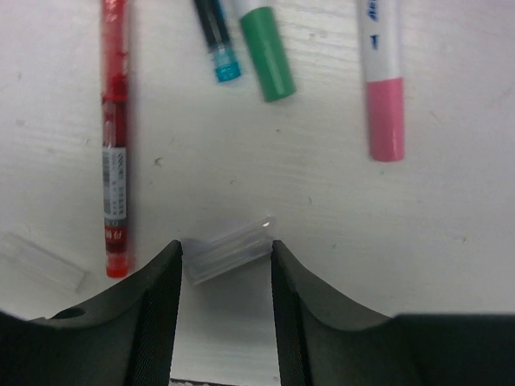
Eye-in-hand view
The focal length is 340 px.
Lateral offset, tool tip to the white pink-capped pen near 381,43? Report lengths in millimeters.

right 56

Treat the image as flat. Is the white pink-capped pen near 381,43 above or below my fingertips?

above

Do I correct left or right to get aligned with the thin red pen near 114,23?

left

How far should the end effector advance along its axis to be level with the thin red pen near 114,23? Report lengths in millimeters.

48

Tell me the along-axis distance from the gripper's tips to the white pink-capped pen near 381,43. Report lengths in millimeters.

39

